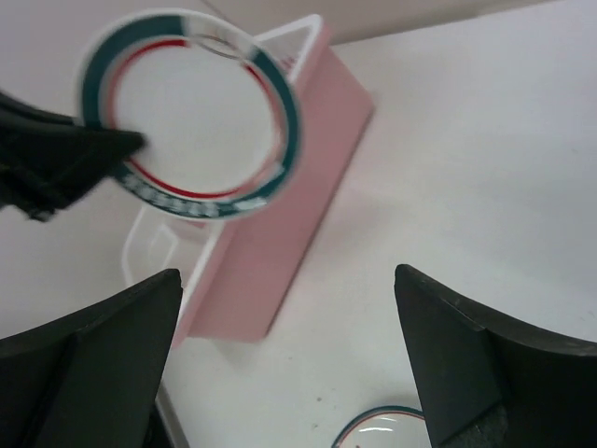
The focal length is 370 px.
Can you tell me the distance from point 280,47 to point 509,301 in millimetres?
424

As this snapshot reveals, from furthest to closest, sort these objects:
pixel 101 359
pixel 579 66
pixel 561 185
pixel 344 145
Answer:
1. pixel 344 145
2. pixel 579 66
3. pixel 561 185
4. pixel 101 359

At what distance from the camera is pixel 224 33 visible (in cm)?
25.6

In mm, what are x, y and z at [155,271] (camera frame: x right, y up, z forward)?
(-238, -73, 603)

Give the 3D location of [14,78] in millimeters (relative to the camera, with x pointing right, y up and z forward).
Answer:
(-499, 258, 637)

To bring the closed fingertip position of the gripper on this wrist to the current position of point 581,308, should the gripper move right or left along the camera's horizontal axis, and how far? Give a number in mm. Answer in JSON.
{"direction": "right", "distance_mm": 209}

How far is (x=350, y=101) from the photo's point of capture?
1.555 feet

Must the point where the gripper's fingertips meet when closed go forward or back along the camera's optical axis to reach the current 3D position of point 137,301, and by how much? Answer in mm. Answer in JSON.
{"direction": "back", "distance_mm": 40}

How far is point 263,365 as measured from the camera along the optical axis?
0.495 meters

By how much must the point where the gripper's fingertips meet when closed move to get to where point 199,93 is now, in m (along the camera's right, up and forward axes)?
(-0.076, 0.125, 0.144)

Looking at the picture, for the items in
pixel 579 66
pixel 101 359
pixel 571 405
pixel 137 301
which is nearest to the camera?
pixel 571 405

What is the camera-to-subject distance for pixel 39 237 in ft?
2.365

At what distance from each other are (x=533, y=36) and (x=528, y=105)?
0.085m

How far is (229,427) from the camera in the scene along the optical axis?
500mm

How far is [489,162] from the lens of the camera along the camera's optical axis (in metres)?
0.359

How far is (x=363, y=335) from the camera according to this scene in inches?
15.55

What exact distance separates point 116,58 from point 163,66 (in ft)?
0.108

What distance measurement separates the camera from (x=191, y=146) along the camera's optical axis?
1.051 ft

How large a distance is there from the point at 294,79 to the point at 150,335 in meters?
0.352

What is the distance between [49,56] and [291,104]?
614 millimetres

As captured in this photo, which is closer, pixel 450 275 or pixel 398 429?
pixel 398 429

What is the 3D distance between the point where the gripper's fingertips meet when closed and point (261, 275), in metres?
0.321

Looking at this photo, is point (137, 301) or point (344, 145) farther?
point (344, 145)

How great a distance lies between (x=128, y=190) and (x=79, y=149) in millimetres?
53

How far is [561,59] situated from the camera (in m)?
0.343

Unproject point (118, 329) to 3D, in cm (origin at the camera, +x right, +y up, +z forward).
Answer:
(-4.8, -2.7, 9.7)
